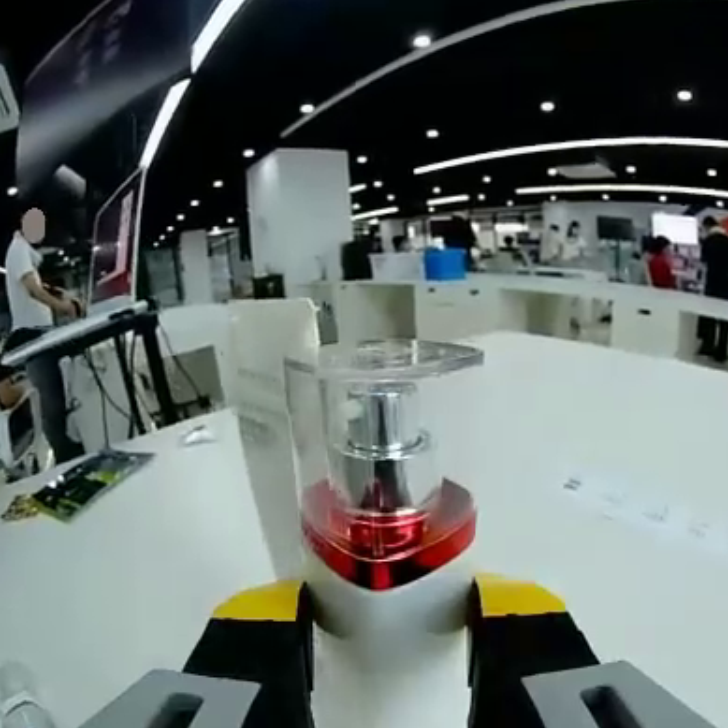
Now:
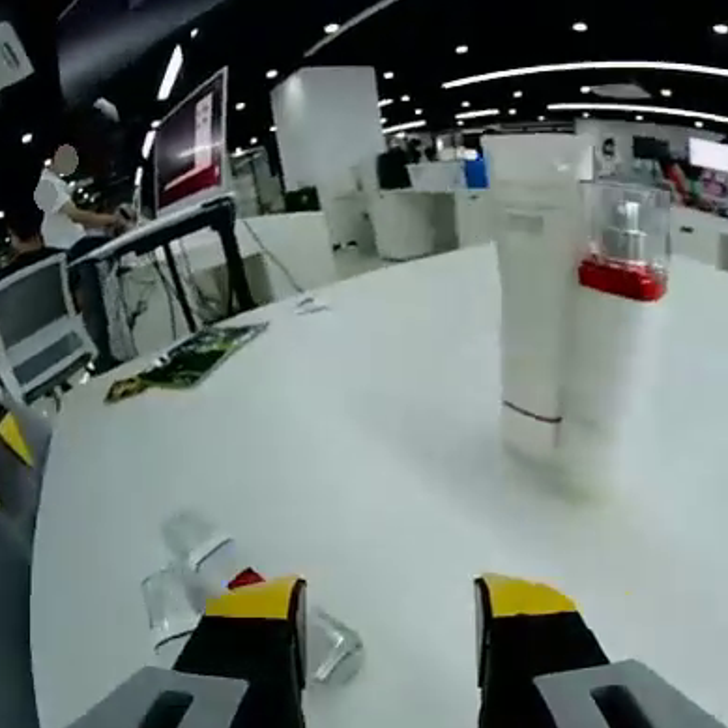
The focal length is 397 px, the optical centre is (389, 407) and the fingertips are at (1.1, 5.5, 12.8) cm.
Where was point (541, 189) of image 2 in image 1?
[272, 385]
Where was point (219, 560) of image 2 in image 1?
[17, 718]
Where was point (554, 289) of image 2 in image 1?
[291, 525]
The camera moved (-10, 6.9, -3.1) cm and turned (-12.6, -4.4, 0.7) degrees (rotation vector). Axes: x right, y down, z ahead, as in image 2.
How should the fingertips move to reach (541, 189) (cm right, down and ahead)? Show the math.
In image 1: (272, 385)
Lens distortion: too large to triangulate
Estimated depth ≈ 15.2 cm
Right of the camera ≈ 7.0 cm
Down from the camera ≈ -10.0 cm
Offset = (right, down, depth) − fingertips = (7.0, -10.0, 15.2) − (1.1, 5.5, 12.8) = (5.9, -15.5, 2.4) cm
Between the fingers? no
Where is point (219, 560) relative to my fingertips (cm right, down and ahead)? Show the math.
In image 1: (17, 718)
Lens distortion: too large to triangulate
Estimated depth ≈ 15.6 cm
Right of the camera ≈ -7.6 cm
Down from the camera ≈ 6.8 cm
Offset = (right, down, depth) − fingertips = (-7.6, 6.8, 15.6) − (1.1, 5.5, 12.8) = (-8.7, 1.3, 2.8) cm
Between the fingers? no
